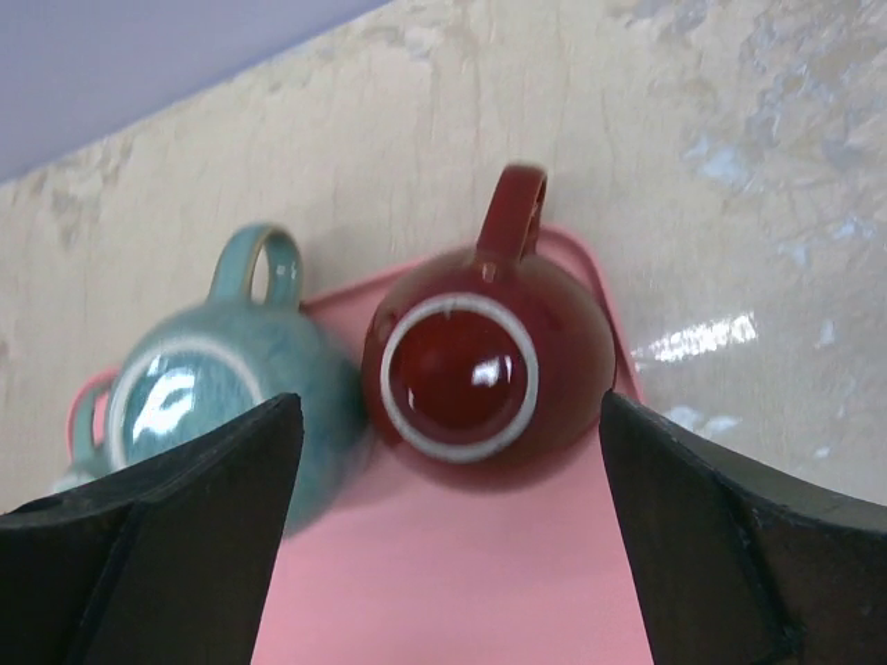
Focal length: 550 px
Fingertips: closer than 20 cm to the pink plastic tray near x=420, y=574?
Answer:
yes
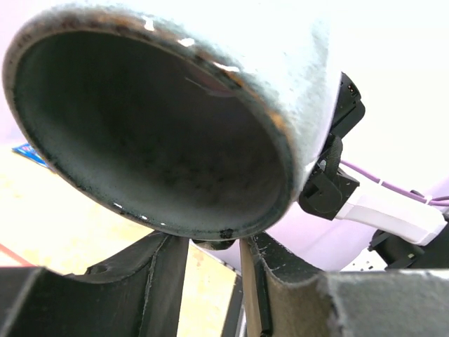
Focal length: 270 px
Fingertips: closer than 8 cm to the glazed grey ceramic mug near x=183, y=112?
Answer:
yes
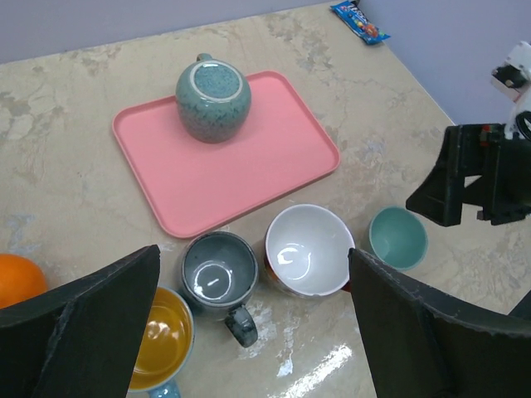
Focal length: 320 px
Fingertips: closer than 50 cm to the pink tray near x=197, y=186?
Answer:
yes
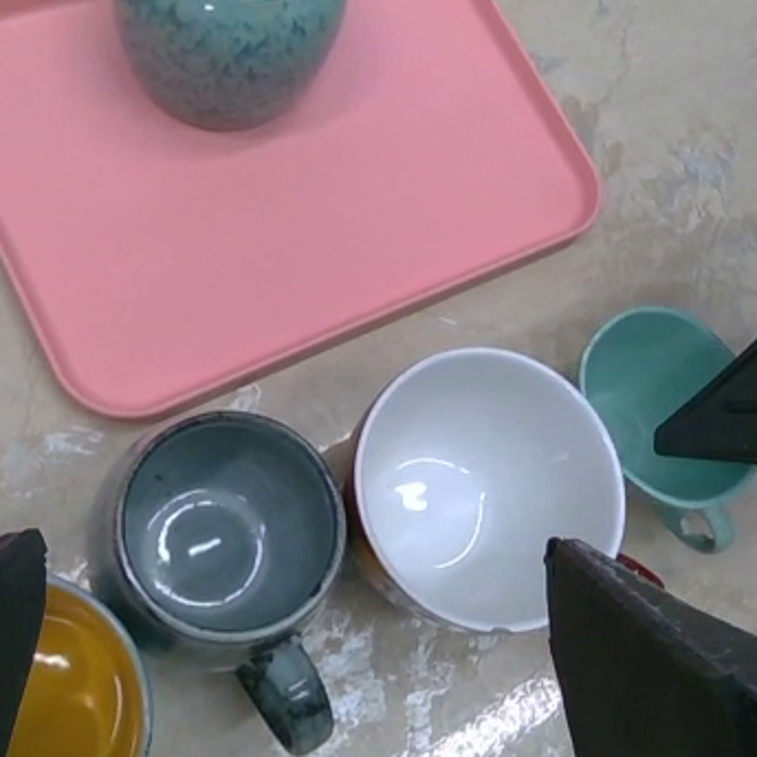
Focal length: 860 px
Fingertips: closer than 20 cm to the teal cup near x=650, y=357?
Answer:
no
